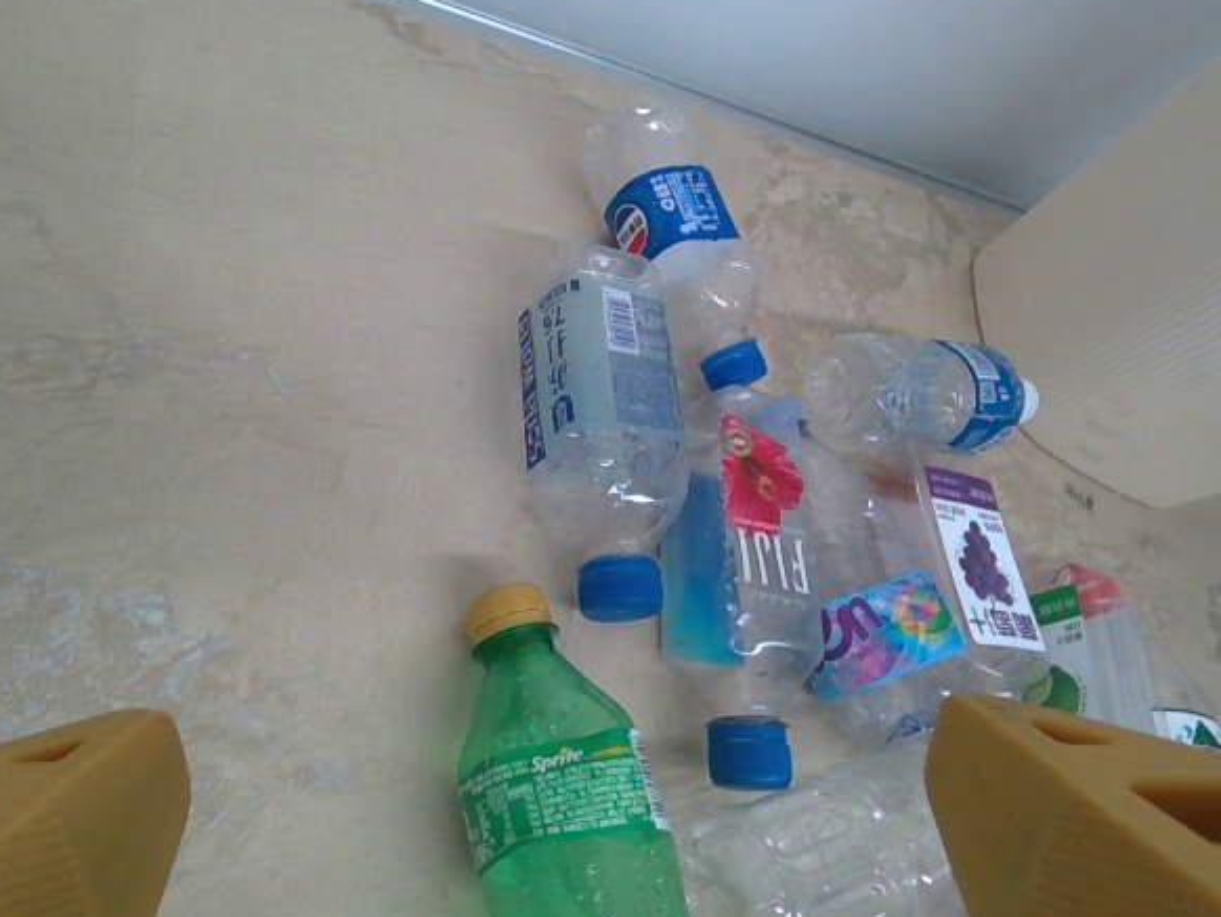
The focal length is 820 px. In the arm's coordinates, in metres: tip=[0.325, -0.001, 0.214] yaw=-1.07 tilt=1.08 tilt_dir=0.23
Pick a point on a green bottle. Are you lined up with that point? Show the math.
Green bottle: at (565, 821)
Spot straight below the gripper: (259, 862)
Offset right in the picture ≈ 0.076 m
Offset up in the picture ≈ 0.011 m
Picture right, in the arm's axes = (cos(yaw), sin(yaw)) = (cos(-1.07), sin(-1.07)) = (0.480, -0.877)
Picture up, in the arm's axes = (-sin(yaw), cos(yaw)) = (0.877, 0.480)
Move = offset right · picture right + offset up · picture up = 0.076 · (0.480, -0.877) + 0.011 · (0.877, 0.480) = (0.046, -0.061) m
Target = tip + move = (0.325, -0.001) + (0.046, -0.061) = (0.371, -0.062) m
Distance to move = √(0.046² + (-0.061)²) = 0.076 m
Lined up (within 0.02 m)? 0.076 ≥ 0.02, so no
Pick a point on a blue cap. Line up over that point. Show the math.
Blue cap: at (617, 584)
Spot straight below the gripper: (259, 862)
Offset right in the picture ≈ 0.109 m
Offset up in the picture ≈ 0.097 m
Picture right, in the arm's axes = (cos(yaw), sin(yaw)) = (cos(-1.07), sin(-1.07)) = (0.480, -0.877)
Picture up, in the arm's axes = (-sin(yaw), cos(yaw)) = (0.877, 0.480)
Move = offset right · picture right + offset up · picture up = 0.109 · (0.480, -0.877) + 0.097 · (0.877, 0.480) = (0.137, -0.049) m
Target = tip + move = (0.325, -0.001) + (0.137, -0.049) = (0.462, -0.050) m
Distance to move = √(0.137² + (-0.049)²) = 0.145 m
Lined up to begin with (within 0.02 m)? 0.145 ≥ 0.02, so no
